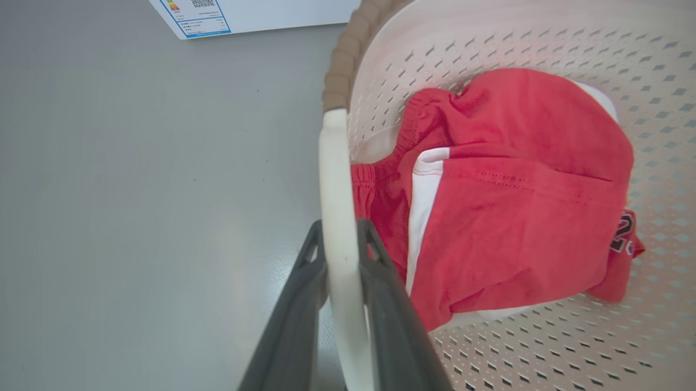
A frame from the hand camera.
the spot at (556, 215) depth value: 0.161 metres
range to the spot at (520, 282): 0.167 metres
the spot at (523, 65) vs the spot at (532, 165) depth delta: 0.026 metres
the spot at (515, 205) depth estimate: 0.158 metres
